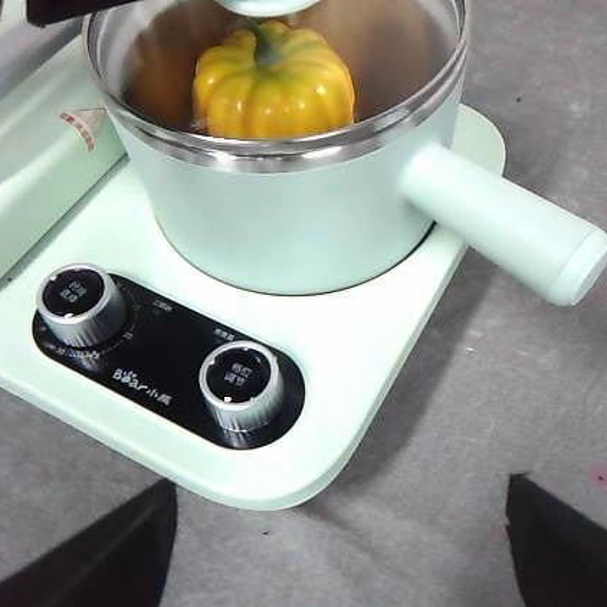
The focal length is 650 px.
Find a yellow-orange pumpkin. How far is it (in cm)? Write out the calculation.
Pixel: (274, 79)
Edge pixels: (193, 83), (350, 75)
Span in pixels = sqrt((350 - 193)**2 + (83 - 75)**2) = 157 px
Actual span ~ 7.7 cm
Depth = focal length * actual span / span in pixels = 650 * 7.7 / 157 = 31.9 cm
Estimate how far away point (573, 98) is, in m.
0.458
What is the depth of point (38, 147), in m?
0.313
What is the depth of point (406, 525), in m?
0.305
